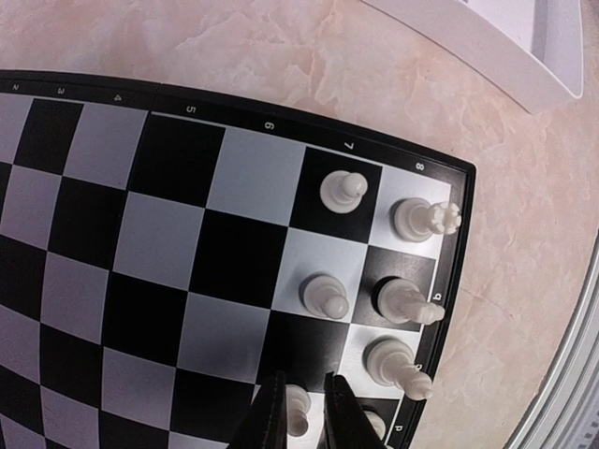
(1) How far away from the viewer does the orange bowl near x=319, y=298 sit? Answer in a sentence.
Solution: The camera can't see the orange bowl from here.
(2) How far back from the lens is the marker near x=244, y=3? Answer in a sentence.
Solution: This photo doesn't show any marker.
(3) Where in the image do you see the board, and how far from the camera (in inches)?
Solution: x=168, y=243, 4.6 inches
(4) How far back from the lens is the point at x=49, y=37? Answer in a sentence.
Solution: From the viewpoint of this photo, the point at x=49, y=37 is 4.9 inches away.
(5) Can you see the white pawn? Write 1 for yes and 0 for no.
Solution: 1
